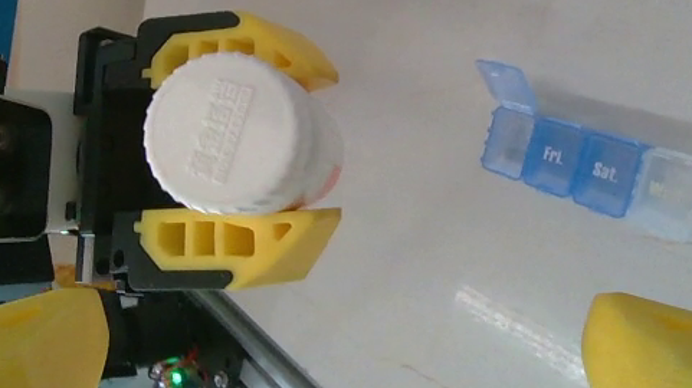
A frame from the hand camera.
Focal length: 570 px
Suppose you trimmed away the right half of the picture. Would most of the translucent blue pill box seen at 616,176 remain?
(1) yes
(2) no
2
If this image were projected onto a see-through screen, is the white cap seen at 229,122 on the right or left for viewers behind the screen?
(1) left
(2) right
2
